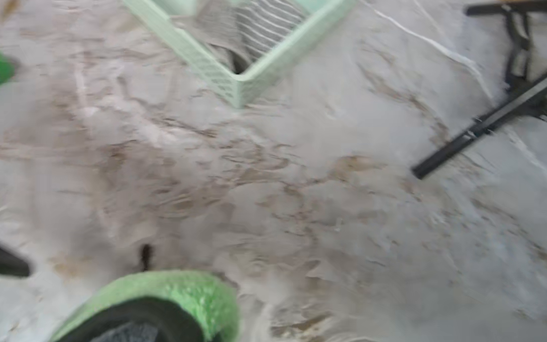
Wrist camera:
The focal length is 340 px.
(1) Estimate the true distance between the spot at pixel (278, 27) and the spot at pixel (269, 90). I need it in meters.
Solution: 0.092 meters
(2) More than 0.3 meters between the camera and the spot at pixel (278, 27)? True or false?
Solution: true
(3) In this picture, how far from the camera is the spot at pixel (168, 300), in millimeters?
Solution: 79 millimeters
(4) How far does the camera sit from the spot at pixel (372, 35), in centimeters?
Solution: 53.1 centimeters
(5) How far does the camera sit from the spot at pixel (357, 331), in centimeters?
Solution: 39.0 centimeters
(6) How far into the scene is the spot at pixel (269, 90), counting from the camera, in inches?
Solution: 19.0 inches
